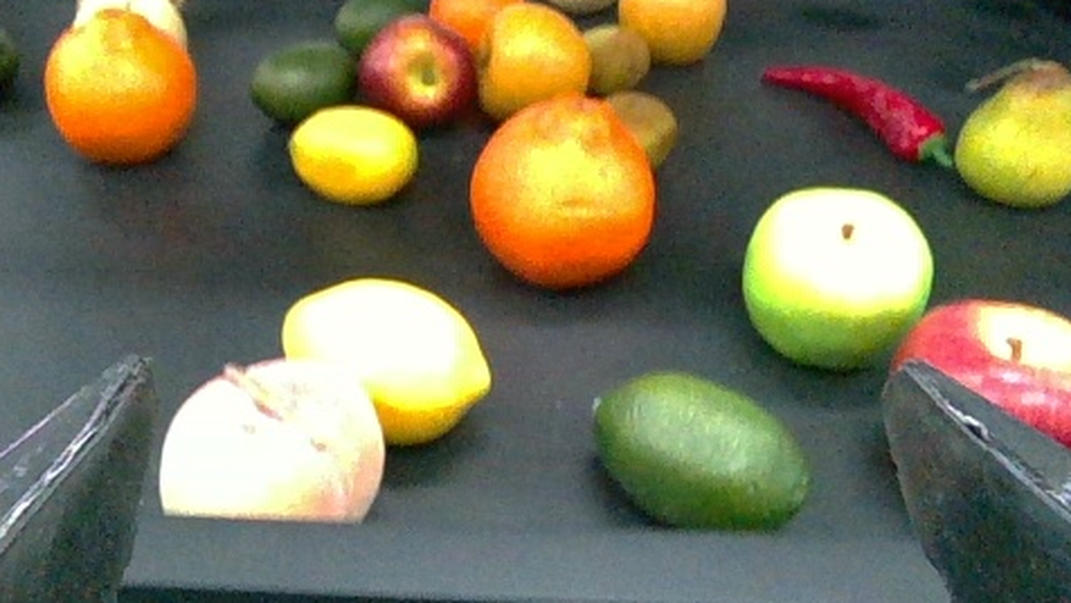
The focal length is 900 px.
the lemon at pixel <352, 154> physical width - 3.3 inches
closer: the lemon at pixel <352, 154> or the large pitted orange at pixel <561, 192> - The large pitted orange
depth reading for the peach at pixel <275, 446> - 12.1 inches
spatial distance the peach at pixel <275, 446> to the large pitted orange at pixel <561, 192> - 8.3 inches
